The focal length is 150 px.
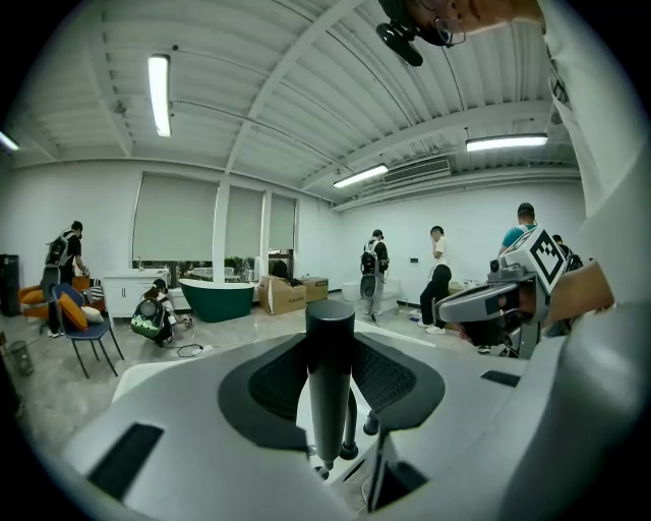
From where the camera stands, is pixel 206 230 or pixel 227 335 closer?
pixel 227 335

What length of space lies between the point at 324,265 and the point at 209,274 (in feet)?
8.970

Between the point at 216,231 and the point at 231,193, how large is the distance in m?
0.840

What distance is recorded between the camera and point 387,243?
11.482 feet

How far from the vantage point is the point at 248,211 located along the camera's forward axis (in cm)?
296.5

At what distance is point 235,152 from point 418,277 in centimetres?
406.8

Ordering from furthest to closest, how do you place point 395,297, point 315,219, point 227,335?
point 315,219, point 395,297, point 227,335

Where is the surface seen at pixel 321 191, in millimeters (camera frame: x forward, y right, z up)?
(3744, -129, 1750)

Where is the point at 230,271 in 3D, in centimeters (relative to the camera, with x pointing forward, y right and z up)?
(283.1, -196.9, -23.1)

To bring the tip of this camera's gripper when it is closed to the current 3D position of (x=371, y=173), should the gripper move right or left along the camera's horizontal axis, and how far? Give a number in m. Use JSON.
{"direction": "right", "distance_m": 0.752}

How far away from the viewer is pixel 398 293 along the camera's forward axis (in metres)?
3.074

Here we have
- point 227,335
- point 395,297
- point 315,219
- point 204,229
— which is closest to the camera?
point 227,335

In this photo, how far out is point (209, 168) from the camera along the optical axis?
224.1 centimetres

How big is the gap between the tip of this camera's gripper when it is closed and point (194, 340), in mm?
2302

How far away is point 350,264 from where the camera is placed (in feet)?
13.953

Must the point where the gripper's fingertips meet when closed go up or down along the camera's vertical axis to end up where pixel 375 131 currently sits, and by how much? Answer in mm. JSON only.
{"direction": "up", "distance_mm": 1859}

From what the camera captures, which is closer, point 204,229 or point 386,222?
point 204,229

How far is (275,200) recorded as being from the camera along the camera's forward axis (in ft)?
10.884

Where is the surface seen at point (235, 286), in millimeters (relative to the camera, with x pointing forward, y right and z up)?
(2394, -1571, -457)

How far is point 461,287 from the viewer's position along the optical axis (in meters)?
1.917

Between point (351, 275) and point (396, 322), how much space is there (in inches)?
80.86

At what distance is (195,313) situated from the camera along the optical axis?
188.9 cm

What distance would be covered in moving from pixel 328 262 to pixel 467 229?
10.837 ft

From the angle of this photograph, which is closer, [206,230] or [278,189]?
[206,230]

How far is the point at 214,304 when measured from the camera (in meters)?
1.929

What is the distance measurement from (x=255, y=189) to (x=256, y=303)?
243.0 cm

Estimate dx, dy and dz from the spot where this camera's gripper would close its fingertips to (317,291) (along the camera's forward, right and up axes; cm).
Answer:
(318.7, -20.6, -63.8)
